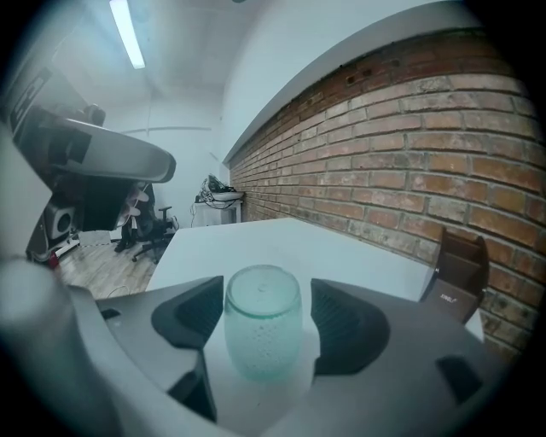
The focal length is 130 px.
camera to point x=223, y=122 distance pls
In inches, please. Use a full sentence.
The distance from the camera to point x=223, y=122 is 71.9 inches.

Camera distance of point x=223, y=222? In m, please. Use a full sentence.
In camera coordinates, point x=223, y=222 has a depth of 2.421 metres.

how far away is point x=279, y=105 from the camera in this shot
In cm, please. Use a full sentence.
The z-distance from the camera to point x=279, y=105 is 62.4 centimetres.

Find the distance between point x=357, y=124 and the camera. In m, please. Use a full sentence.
From where the picture was taken, point x=357, y=124 is about 0.343 metres away.

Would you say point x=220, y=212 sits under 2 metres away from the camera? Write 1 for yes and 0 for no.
0

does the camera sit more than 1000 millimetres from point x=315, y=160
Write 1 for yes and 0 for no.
0

